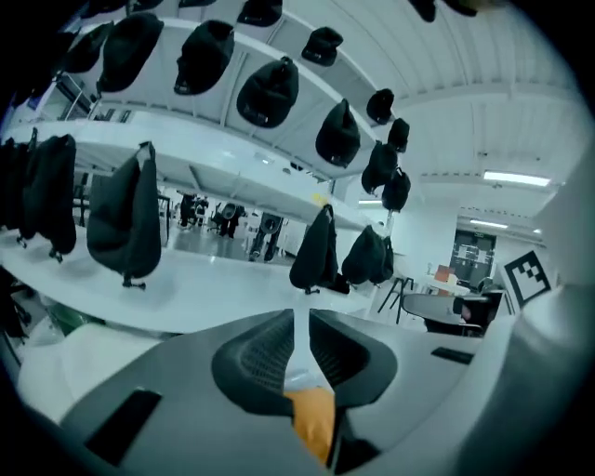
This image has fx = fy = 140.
Question: Along the viewing direction, how far away is point [350, 279]? Report lengths in inches.
Answer: approx. 22.5 in

Question: Can you estimate how far point [356, 127] is from point [350, 279]? Report lengths in inches.
Answer: approx. 22.7 in

Question: What's the range from the camera to point [376, 231]? Report lengths in inches.
Answer: approx. 25.1 in

Question: Relative to the camera, is point [323, 193] farther off than point [319, 127]? (yes/no)
Answer: no

Question: So how far away from us is point [282, 119] in this picture? Report lengths in inches.
Answer: approx. 11.9 in

